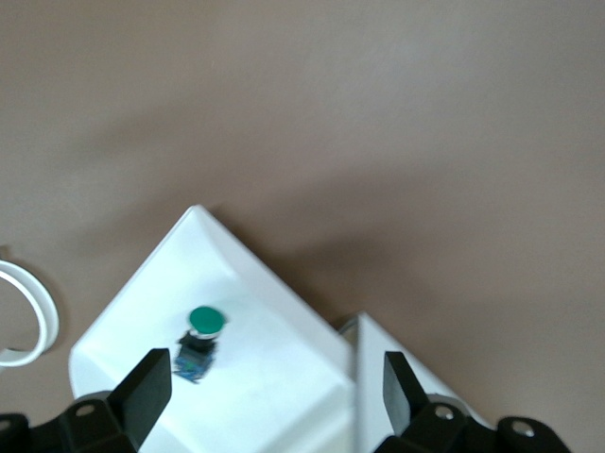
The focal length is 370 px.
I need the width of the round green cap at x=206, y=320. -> approx. 3.6 cm
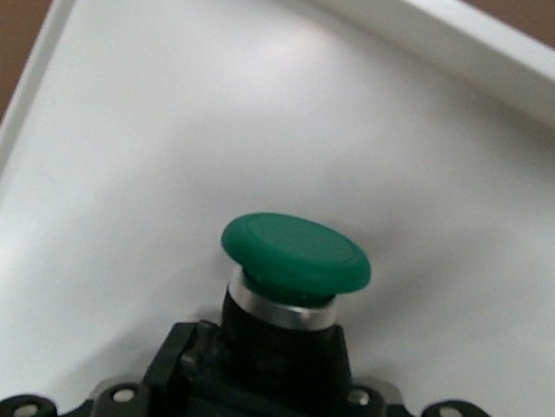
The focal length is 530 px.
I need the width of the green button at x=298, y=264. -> approx. 3.6 cm
